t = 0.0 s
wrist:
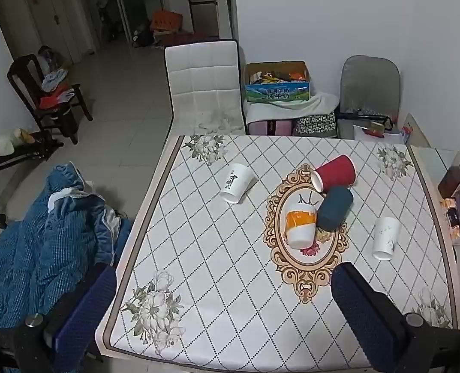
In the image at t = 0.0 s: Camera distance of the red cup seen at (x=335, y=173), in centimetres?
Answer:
64.0 centimeters
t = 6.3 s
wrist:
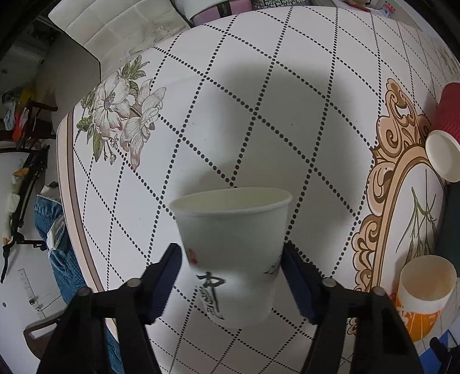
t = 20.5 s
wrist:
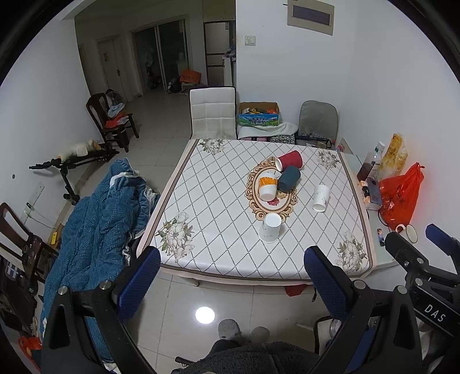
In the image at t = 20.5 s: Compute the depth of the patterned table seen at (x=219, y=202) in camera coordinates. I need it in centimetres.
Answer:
66.4 centimeters
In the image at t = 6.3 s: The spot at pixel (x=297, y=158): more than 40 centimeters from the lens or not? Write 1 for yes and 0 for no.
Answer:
0
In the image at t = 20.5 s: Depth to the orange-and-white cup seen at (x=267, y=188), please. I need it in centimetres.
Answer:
62.3 centimeters
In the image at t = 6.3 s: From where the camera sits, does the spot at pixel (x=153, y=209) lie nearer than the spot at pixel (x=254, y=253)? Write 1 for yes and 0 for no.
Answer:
0
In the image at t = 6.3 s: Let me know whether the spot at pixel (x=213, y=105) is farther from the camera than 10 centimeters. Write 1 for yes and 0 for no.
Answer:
1
